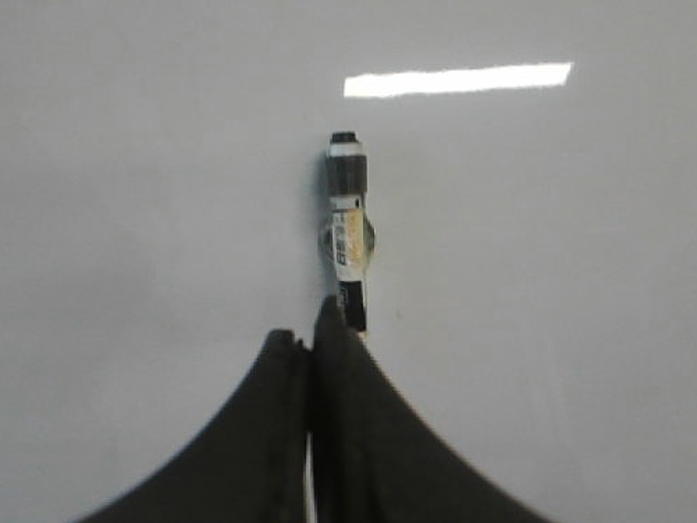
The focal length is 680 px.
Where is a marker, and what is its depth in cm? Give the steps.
Position in the image: (349, 232)
Opposite edges: (327, 233), (372, 232)
Apparent size = sqrt((372 - 327)**2 + (233 - 232)**2) = 45 px
Actual size ~ 2.3 cm
Distance = focal length * actual size / apparent size = 680 * 2.3 / 45 = 34.8 cm
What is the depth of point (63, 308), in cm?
37.5
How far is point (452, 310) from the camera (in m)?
0.382
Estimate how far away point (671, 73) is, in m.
0.361
